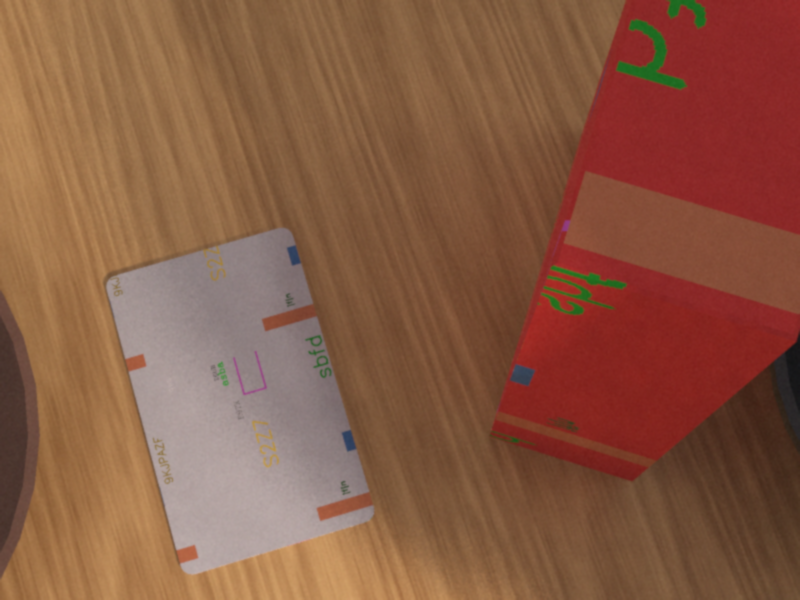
Give an estimate of the distance between the box located at (667, 238) and the card located at (238, 401).
203 millimeters
Next, the distance between the surface at (718, 95) and the surface at (41, 578).
246 millimeters
Is distance camera to the card located at (238, 401) smaller than 300 millimeters?
no
how about the box located at (667, 238), is it farther than 100 millimeters from the camera
yes
Find the real distance, not the image one, between the surface at (475, 356) and the surface at (724, 408).
70 millimeters
